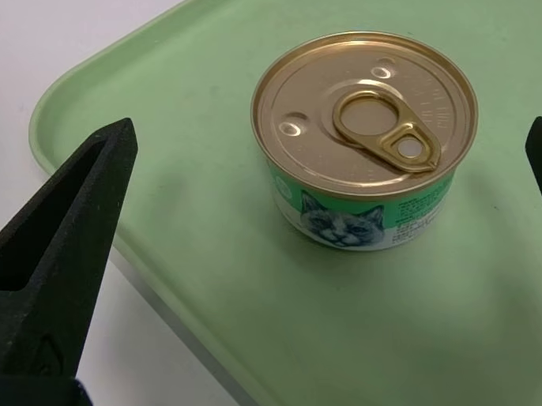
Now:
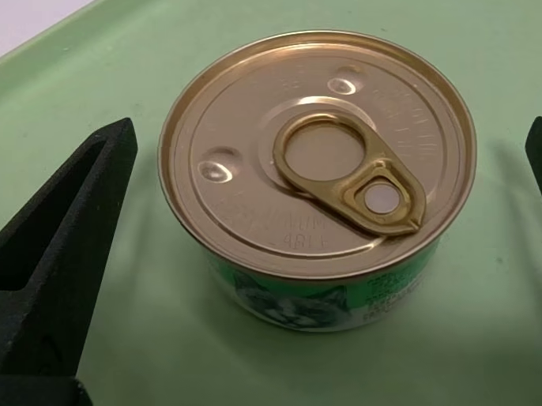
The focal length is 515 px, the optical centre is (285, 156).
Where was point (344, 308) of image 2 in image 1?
[380, 227]
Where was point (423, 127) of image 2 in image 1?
[440, 102]
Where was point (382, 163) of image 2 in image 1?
[410, 125]
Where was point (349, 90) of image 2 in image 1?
[386, 75]
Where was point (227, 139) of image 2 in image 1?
[297, 107]
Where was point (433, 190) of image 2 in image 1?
[446, 144]
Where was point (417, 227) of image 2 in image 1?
[434, 167]
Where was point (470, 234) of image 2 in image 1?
[474, 188]
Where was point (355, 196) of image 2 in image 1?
[391, 146]
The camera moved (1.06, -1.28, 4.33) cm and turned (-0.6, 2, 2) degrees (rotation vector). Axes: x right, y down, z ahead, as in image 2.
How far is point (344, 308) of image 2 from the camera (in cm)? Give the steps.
Match in image 1: (380, 227)
Lens distortion: small
With the camera's turn undone = (380, 227) rotated by (0.6, -2, -2) degrees = (364, 218)
Disparity in y = 218 - 308 = -90 px
Pixels from centre = 218 - 156 = 62 px
Depth = (focal length · move down - pixels from centre · move ahead) / disparity = (515 · (-1.28) - 62 · 4.33) / (-90) = (-659.2 - 268.46) / (-90) = -927.66 / (-90) = 10.3 cm
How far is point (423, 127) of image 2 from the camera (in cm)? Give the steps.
Match in image 1: (440, 102)
Lens distortion: small
With the camera's turn undone = (440, 102) rotated by (0.6, -2, -2) degrees = (419, 92)
Disparity in y = 92 - 127 = -35 px
Pixels from centre = 92 - 156 = -64 px
Depth = (focal length · move down - pixels from centre · move ahead) / disparity = (515 · (-1.28) - (-64) · 4.33) / (-35) = (-659.2 - (-277.12)) / (-35) = -382.08 / (-35) = 10.9 cm
